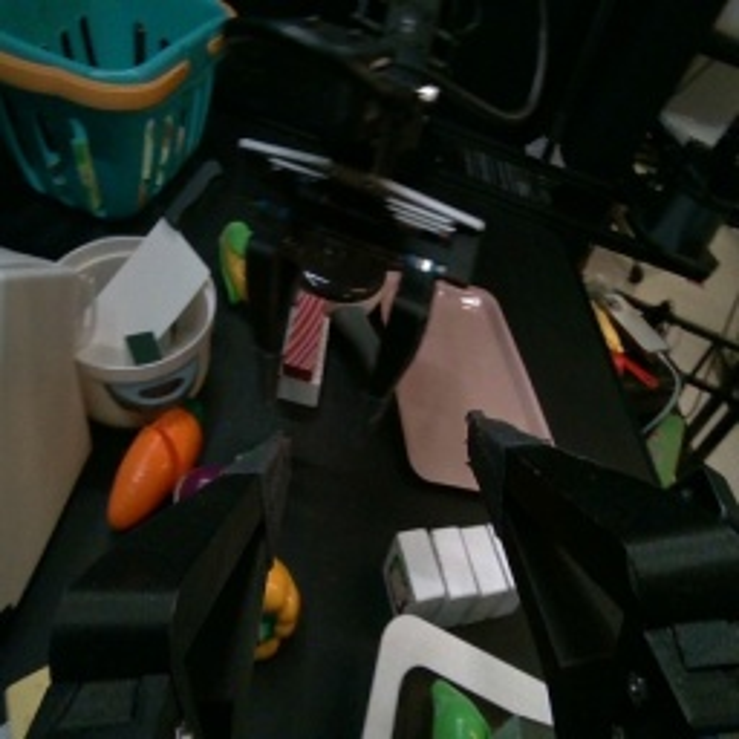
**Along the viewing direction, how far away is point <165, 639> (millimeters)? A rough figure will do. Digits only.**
68

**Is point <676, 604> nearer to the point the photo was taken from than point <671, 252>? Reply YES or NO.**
YES

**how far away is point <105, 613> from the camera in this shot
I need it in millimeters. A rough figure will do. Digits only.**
69

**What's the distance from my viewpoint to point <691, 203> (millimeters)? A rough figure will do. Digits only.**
769

